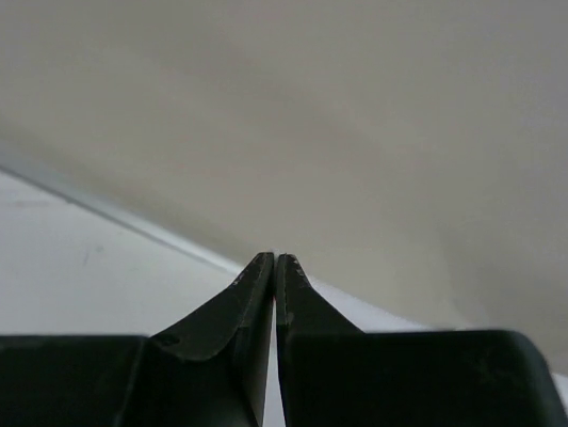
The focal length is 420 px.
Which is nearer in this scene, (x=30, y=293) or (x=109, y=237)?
(x=30, y=293)

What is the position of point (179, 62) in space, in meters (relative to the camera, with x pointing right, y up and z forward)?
(-0.100, 0.144, 0.398)

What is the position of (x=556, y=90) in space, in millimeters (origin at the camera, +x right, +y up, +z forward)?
(254, 114, 382)

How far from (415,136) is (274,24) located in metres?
0.185

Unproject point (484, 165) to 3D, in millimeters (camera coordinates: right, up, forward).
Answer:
(224, 53, 461)

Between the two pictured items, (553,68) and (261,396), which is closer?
(261,396)

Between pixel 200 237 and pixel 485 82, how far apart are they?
41.1 cm

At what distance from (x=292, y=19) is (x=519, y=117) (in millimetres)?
243

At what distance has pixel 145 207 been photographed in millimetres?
567

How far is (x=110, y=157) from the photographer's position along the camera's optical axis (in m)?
0.503

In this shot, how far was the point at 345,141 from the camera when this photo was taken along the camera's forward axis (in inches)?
17.80

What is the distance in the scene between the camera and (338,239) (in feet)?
1.925

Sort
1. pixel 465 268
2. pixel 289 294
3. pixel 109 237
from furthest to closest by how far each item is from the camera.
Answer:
pixel 465 268 → pixel 109 237 → pixel 289 294

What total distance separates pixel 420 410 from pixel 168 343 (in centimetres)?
5.2

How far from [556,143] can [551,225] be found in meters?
0.145

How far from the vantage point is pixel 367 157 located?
1.532ft

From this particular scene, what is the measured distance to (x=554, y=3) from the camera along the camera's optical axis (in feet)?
1.074

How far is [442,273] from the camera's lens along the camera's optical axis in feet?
2.079

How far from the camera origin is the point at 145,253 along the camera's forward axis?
55.2 centimetres

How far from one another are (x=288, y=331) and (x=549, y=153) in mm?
463

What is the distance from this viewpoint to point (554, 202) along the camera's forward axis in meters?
0.493

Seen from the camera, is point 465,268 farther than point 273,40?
Yes

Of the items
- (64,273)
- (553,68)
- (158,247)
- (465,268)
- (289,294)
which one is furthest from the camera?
(465,268)
